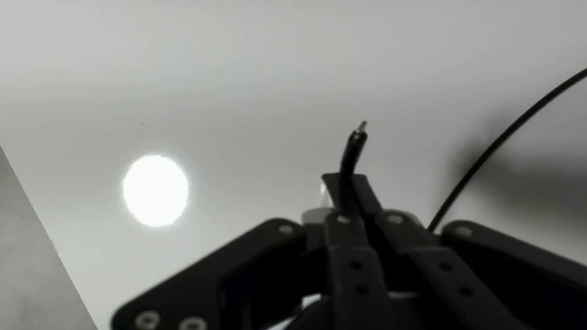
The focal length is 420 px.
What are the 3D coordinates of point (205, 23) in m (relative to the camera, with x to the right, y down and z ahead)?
(-0.065, -0.103, 0.298)

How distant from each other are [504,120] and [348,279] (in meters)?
0.21

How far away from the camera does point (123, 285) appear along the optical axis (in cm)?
31.6

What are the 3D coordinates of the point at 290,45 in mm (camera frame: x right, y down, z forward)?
(-2, -83, 287)

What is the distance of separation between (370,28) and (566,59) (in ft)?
0.38

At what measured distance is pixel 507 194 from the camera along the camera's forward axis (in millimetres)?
263

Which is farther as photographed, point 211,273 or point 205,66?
point 205,66

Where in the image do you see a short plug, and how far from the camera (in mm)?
(355, 149), 158 mm

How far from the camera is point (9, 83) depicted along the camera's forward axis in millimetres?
332

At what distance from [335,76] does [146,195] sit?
16.5 cm

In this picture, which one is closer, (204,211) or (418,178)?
(418,178)

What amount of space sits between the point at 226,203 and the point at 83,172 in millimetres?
121

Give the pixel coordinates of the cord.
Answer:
(476, 164)

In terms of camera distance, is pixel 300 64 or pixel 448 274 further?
pixel 300 64

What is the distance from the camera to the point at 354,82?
27.9cm

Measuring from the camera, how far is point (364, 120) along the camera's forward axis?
0.28 m

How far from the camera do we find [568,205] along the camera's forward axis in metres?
0.26

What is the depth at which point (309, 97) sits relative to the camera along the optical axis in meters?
0.28

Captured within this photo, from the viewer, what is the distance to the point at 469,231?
0.12 metres
